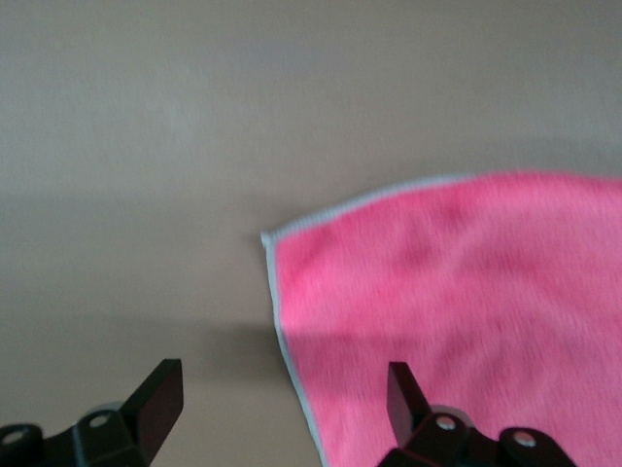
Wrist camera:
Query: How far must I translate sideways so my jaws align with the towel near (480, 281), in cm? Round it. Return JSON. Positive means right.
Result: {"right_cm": 10}
